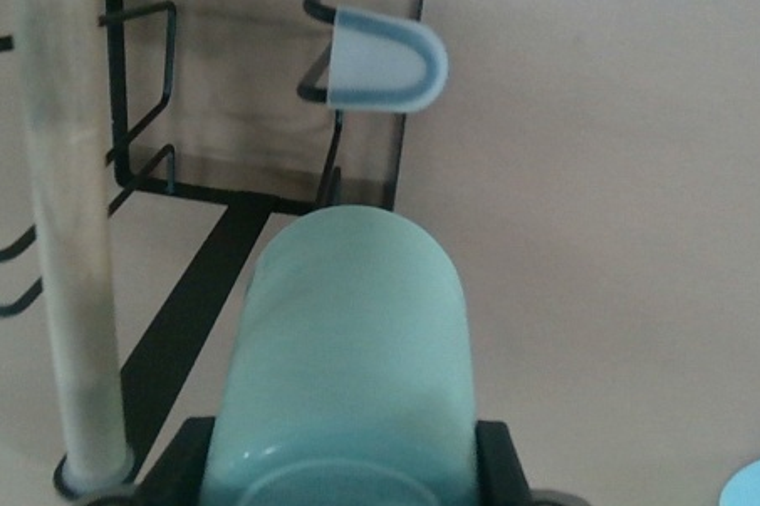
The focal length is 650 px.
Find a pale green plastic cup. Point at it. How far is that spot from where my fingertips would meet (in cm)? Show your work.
Where the fingertips would meet: pixel (350, 451), depth ≈ 16.4 cm
Pale green plastic cup: pixel (339, 505), depth ≈ 12.7 cm
Forward = object depth - fingertip depth = 12.7 - 16.4 = -3.7 cm
Right of the fingertips ≈ 0.0 cm
Down from the fingertips ≈ -0.3 cm
Total distance = √(forward² + right² + down²) = √((-3.7)² + 0.0² + (-0.3)²) = 3.7 cm
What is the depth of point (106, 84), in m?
0.282
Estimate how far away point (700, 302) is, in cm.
32.9
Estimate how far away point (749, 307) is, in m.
0.329
